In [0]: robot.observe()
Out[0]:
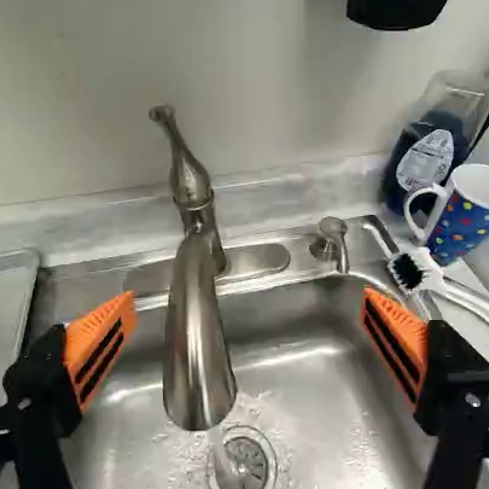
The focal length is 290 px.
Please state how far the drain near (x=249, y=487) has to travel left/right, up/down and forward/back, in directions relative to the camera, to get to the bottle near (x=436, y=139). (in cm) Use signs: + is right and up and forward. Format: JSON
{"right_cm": 24.7, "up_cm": 52.9, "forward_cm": -7.5}

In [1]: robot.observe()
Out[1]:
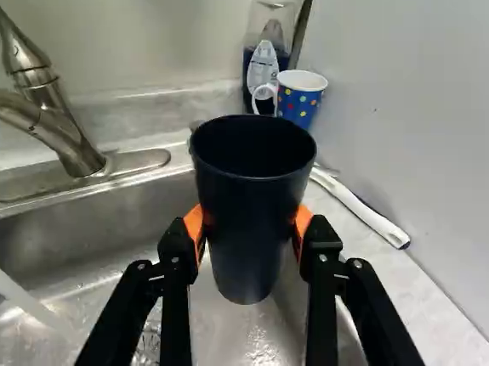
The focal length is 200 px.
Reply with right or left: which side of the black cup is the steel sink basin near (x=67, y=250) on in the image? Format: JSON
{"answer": "left"}

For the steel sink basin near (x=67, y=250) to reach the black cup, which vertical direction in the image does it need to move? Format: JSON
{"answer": "up"}

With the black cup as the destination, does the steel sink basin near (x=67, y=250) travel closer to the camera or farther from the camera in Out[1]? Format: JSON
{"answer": "closer"}

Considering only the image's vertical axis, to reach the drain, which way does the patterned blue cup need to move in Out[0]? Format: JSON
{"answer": "down"}

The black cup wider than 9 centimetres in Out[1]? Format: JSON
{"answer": false}

